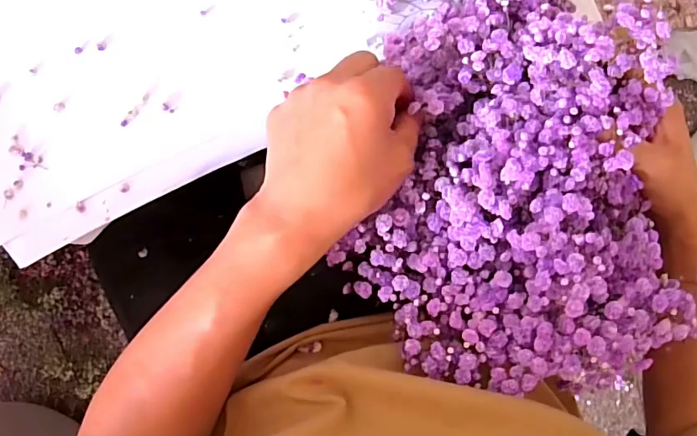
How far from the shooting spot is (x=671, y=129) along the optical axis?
0.302 meters

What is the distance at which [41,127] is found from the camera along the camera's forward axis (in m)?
0.401

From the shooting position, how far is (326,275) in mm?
386

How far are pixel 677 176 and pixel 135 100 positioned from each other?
1.358 ft

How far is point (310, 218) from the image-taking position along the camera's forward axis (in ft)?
0.925

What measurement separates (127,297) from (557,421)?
0.404m

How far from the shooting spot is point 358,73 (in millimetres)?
300

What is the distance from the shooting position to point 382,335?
0.364 metres

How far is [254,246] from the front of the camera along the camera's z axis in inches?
11.23

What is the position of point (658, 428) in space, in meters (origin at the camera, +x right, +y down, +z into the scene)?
(0.255, 0.161, 0.340)

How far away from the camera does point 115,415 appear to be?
27.5cm

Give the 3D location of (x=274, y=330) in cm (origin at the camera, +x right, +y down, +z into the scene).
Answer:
(-5.5, 8.3, 37.5)

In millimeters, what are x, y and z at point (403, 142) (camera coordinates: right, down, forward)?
(32, -46, 310)

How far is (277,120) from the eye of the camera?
1.014 feet
